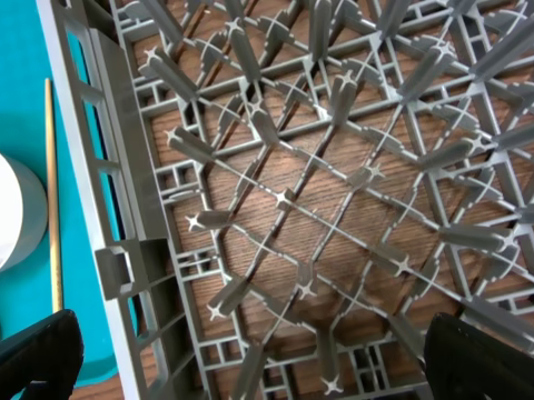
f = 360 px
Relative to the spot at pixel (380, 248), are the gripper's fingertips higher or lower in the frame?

In the frame, the gripper's fingertips appear lower than the spot at pixel (380, 248).

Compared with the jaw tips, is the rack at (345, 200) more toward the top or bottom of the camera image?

The rack at (345, 200) is nearer the top of the camera image than the jaw tips.

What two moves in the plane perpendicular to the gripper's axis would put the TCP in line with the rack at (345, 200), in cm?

You'd move 7.0 centimeters to the right and 4.5 centimeters down.

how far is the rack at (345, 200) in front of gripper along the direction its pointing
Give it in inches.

Around 7.0 inches forward.

